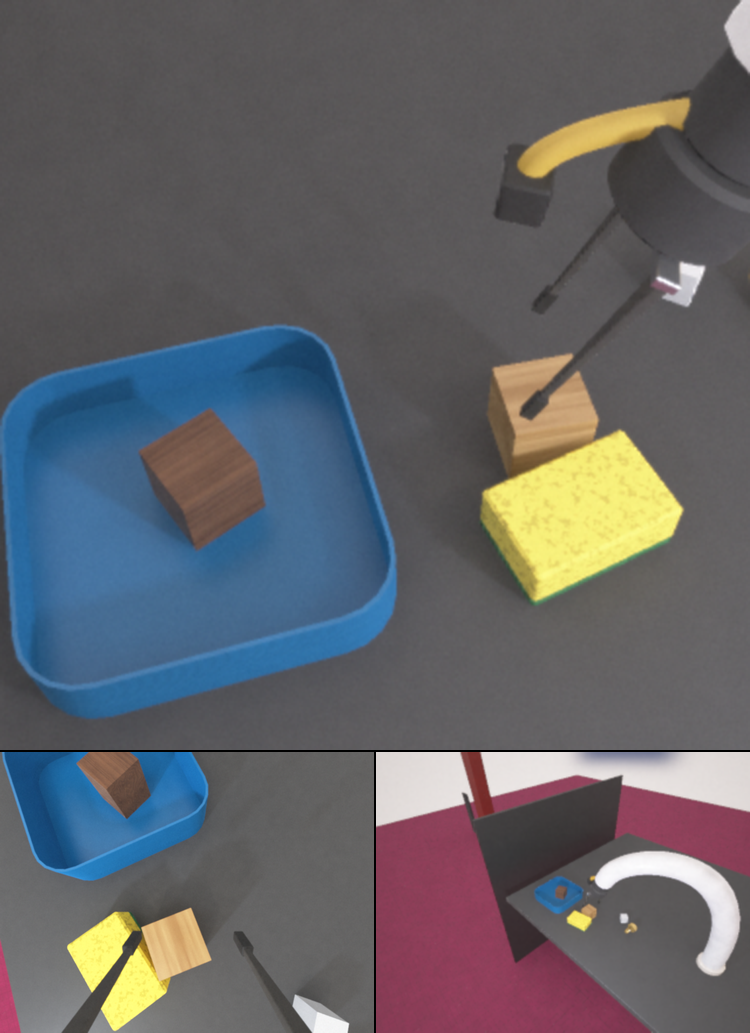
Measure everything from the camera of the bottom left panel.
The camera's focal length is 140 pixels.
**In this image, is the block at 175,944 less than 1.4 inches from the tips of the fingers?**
yes

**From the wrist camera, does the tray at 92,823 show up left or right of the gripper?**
left

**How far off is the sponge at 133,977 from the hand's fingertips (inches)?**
2.9

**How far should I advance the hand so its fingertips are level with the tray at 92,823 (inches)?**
4.4

